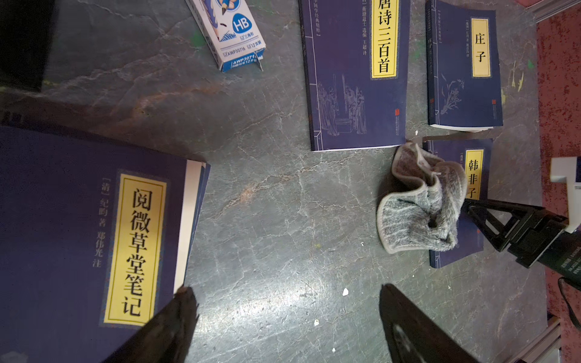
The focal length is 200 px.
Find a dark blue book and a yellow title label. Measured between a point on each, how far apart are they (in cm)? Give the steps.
Dark blue book: pixel (471, 153), depth ≈ 34.7 cm
Yellow title label: pixel (130, 308), depth ≈ 13.7 cm
Difference in the image plane ≈ 43.5 cm
Depth difference = 34.7 - 13.7 = 21.0 cm
Distance = √(difference in the image plane² + depth difference²) = √(43.5² + 21.0²) = 48.3 cm
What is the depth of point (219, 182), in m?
0.196
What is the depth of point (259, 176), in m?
0.212
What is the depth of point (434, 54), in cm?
31.6
